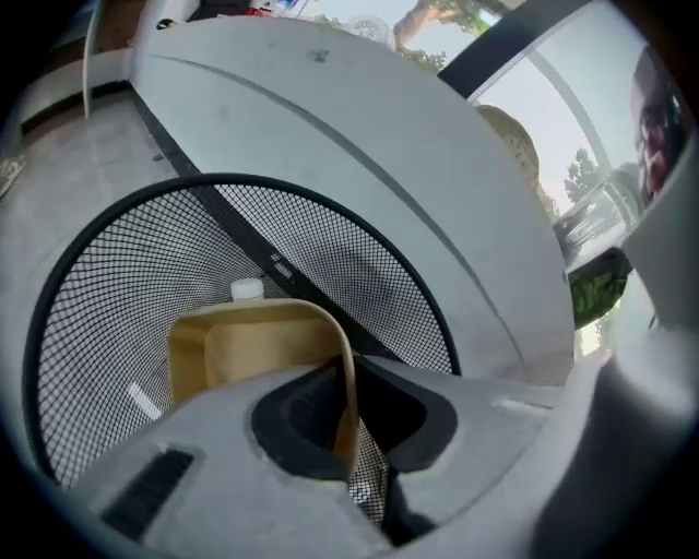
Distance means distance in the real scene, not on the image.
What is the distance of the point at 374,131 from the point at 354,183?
0.177ft

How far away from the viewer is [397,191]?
0.14 meters

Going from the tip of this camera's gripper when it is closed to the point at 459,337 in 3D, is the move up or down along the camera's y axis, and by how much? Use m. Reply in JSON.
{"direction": "down", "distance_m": 0.040}

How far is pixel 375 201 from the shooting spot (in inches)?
6.24

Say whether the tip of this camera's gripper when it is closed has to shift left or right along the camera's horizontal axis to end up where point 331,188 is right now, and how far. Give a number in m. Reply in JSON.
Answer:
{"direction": "left", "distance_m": 0.027}

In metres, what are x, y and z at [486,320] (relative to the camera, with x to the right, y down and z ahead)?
(0.181, 0.058, 0.176)

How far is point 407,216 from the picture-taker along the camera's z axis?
0.502ft

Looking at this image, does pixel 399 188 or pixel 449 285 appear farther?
pixel 449 285

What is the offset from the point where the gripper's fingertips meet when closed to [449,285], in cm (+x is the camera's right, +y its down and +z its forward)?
(11.0, -4.3, 6.5)

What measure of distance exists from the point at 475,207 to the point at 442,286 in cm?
9.5

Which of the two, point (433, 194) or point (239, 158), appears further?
point (239, 158)

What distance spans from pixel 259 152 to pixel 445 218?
239mm

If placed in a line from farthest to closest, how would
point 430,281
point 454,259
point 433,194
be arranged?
1. point 430,281
2. point 454,259
3. point 433,194

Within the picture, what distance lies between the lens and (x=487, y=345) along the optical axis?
196 millimetres

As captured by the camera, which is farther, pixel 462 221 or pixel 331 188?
pixel 331 188

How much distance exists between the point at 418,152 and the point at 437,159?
0.056 feet

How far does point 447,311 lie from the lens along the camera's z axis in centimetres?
19.8

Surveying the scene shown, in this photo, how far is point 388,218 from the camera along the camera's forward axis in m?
0.16

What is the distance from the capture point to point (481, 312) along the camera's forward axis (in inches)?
6.84

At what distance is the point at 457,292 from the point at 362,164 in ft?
0.57

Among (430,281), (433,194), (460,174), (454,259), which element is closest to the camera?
(460,174)

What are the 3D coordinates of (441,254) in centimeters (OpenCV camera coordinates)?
(9.8, -2.3, 15.9)

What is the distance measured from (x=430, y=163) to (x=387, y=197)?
51 mm

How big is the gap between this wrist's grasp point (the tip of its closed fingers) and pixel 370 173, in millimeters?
157

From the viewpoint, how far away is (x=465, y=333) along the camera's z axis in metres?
0.20

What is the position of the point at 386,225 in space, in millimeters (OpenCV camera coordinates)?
(40, -55, 169)

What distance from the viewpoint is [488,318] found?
173 mm
